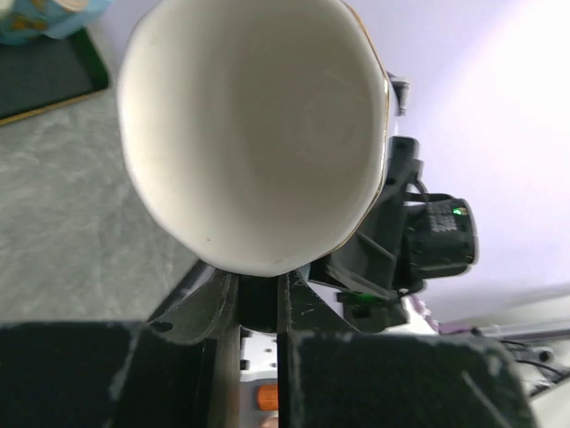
So how far away from us is the spot at <172, 62> in this picture? roughly 0.113m
please estimate depth for the spot at <173, 205> roughly 0.113m
For the spot at <558, 337> and the spot at <142, 106>, whose distance to the camera is larger? the spot at <558, 337>
Which has the larger distance to the camera, the spot at <417, 127> or the spot at <313, 340>? the spot at <417, 127>
